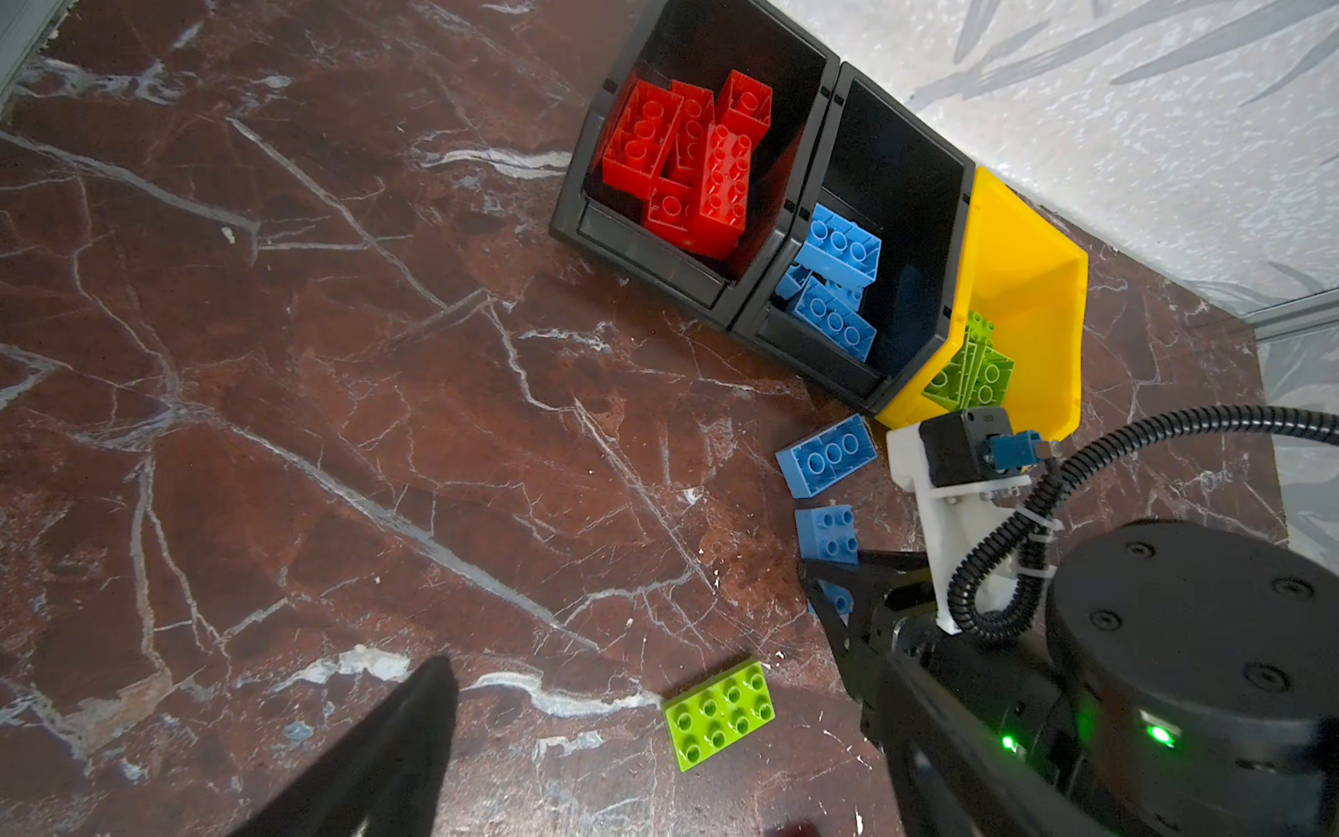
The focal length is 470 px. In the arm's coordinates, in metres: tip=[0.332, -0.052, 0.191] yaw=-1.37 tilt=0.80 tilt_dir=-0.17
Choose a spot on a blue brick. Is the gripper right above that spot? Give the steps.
Blue brick: at (820, 460)
Where the gripper would land: (551, 599)
Offset right in the picture: about 0.167 m
Offset up in the picture: about 0.077 m
Picture right, in the arm's axes = (cos(yaw), sin(yaw)) = (cos(-1.37), sin(-1.37)) = (0.199, -0.980)
Picture up, in the arm's axes = (-sin(yaw), cos(yaw)) = (0.980, 0.199)
Move = offset right * picture right + offset up * picture up = 0.167 * (0.199, -0.980) + 0.077 * (0.980, 0.199) = (0.109, -0.148) m
New position = tip + move = (0.332, -0.052) + (0.109, -0.148) = (0.441, -0.200) m
Length of the move = sqrt(0.109^2 + (-0.148)^2) = 0.184 m
Lined up (within 0.02 m)? 0.184 >= 0.02, so no
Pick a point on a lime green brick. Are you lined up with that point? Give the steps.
Lime green brick: at (722, 710)
Where the gripper would land: (551, 599)
Offset right in the picture: about 0.098 m
Offset up in the picture: about -0.059 m
Picture right, in the arm's axes = (cos(yaw), sin(yaw)) = (cos(-1.37), sin(-1.37)) = (0.199, -0.980)
Picture up, in the arm's axes = (-sin(yaw), cos(yaw)) = (0.980, 0.199)
Move = offset right * picture right + offset up * picture up = 0.098 * (0.199, -0.980) + (-0.059) * (0.980, 0.199) = (-0.038, -0.108) m
New position = tip + move = (0.332, -0.052) + (-0.038, -0.108) = (0.294, -0.160) m
Length of the move = sqrt((-0.038)^2 + (-0.108)^2) = 0.114 m
Lined up (within 0.02 m)? 0.114 >= 0.02, so no
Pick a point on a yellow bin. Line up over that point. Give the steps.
Yellow bin: at (1020, 266)
Where the gripper would land: (551, 599)
Offset right in the picture: about 0.352 m
Offset up in the picture: about 0.232 m
Picture right, in the arm's axes = (cos(yaw), sin(yaw)) = (cos(-1.37), sin(-1.37)) = (0.199, -0.980)
Picture up, in the arm's axes = (-sin(yaw), cos(yaw)) = (0.980, 0.199)
Move = offset right * picture right + offset up * picture up = 0.352 * (0.199, -0.980) + 0.232 * (0.980, 0.199) = (0.297, -0.299) m
New position = tip + move = (0.332, -0.052) + (0.297, -0.299) = (0.629, -0.351) m
Length of the move = sqrt(0.297^2 + (-0.299)^2) = 0.421 m
Lined up already (within 0.02 m)? 0.421 >= 0.02, so no
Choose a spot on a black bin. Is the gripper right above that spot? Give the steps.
Black bin: at (694, 39)
Where the gripper would land: (551, 599)
Offset right in the picture: about 0.068 m
Offset up in the picture: about 0.338 m
Picture right, in the arm's axes = (cos(yaw), sin(yaw)) = (cos(-1.37), sin(-1.37)) = (0.199, -0.980)
Picture up, in the arm's axes = (-sin(yaw), cos(yaw)) = (0.980, 0.199)
Move = offset right * picture right + offset up * picture up = 0.068 * (0.199, -0.980) + 0.338 * (0.980, 0.199) = (0.345, 0.001) m
New position = tip + move = (0.332, -0.052) + (0.345, 0.001) = (0.677, -0.051) m
Length of the move = sqrt(0.345^2 + 0.001^2) = 0.345 m
Lined up (within 0.02 m)? 0.345 >= 0.02, so no
